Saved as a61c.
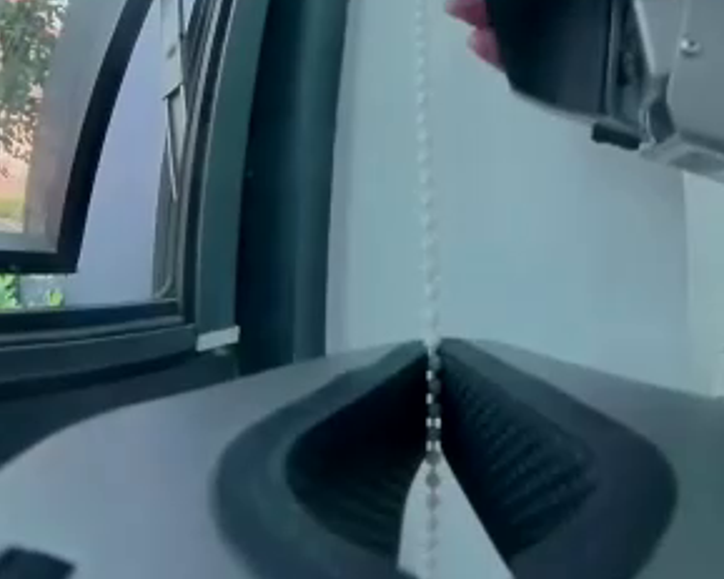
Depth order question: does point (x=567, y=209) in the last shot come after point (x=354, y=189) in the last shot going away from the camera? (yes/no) no
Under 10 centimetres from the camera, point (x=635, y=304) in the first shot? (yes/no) no
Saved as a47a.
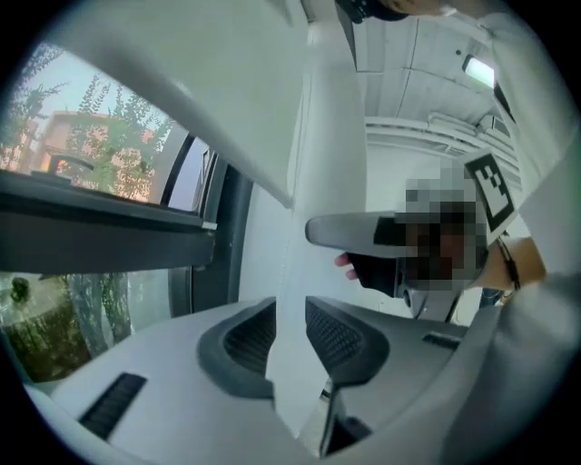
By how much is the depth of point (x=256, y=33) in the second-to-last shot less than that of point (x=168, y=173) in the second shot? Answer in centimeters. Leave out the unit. 7.2
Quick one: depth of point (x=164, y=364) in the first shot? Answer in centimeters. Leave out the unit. 22.8
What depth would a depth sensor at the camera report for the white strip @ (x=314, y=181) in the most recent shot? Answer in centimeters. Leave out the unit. 24.4
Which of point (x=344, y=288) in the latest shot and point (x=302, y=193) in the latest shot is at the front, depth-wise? point (x=344, y=288) in the latest shot
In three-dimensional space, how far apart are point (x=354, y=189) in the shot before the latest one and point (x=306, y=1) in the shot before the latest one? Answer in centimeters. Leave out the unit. 14.8
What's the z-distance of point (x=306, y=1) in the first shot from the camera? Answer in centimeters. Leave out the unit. 22.5
